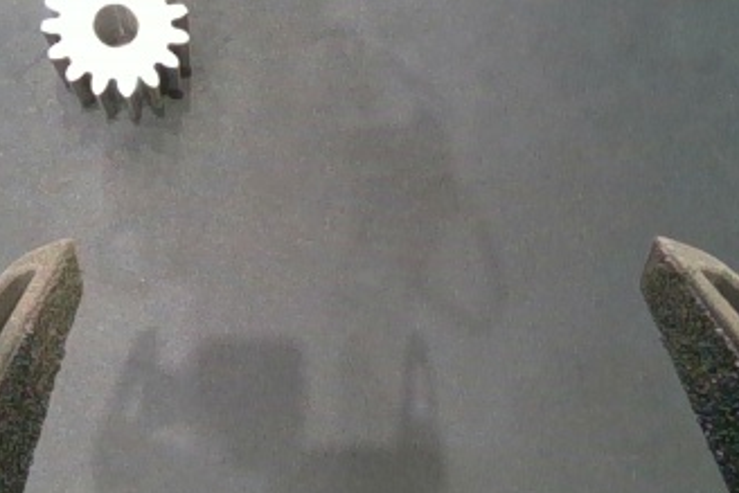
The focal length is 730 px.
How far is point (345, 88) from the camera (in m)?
0.29
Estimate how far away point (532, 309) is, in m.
0.30
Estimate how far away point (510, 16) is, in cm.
30.3
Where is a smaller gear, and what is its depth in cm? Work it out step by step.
Location: (116, 28)
Opposite edges: (46, 37), (188, 37)
Span in pixels = 188 - 46 = 142 px
True span: about 5.0 cm
Distance from the camera = focal length * true span / span in pixels = 730 * 5.0 / 142 = 25.7 cm
